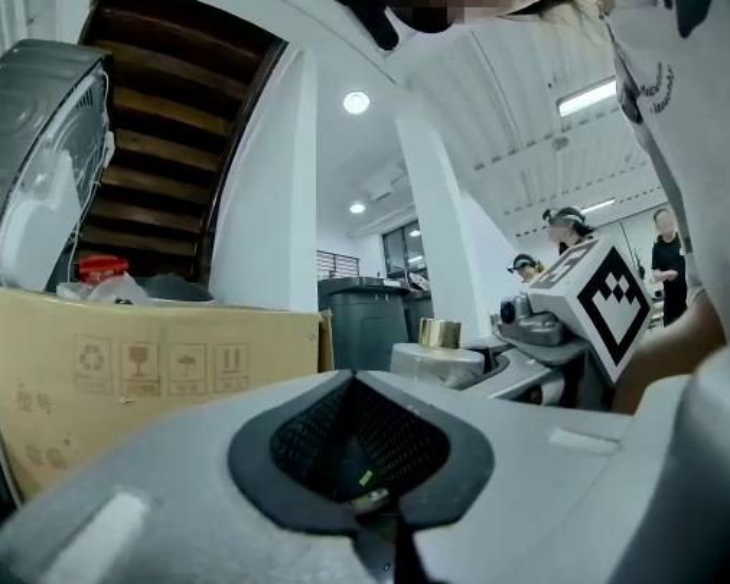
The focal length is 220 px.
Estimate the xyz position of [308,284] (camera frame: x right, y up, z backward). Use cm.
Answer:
(-16.7, 2.0, -62.6)

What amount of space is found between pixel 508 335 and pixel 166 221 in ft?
6.973

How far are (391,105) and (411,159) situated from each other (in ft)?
1.552

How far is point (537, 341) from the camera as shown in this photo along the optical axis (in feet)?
0.416

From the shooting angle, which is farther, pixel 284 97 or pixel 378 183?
pixel 378 183

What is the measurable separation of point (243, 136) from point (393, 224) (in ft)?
18.908

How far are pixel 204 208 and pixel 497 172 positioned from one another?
3.364 metres

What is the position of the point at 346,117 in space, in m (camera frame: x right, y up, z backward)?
(-0.310, 3.435, -3.499)

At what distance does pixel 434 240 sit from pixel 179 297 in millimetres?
1411

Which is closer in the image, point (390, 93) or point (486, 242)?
point (390, 93)

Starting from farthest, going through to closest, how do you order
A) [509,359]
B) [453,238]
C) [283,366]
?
[453,238]
[283,366]
[509,359]

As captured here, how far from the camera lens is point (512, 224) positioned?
4.187 m

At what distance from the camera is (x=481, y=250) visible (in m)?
5.551

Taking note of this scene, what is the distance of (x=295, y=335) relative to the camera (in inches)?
13.83

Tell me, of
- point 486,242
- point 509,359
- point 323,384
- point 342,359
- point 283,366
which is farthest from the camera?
point 486,242

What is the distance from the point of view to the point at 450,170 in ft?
4.221

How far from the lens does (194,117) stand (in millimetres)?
903

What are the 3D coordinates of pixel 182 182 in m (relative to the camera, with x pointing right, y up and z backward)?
(-1.387, 0.811, -1.209)

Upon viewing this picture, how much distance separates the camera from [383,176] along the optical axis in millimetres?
5515

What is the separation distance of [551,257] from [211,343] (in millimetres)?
6441

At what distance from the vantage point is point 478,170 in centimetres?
244.0

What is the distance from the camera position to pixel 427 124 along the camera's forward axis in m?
1.253
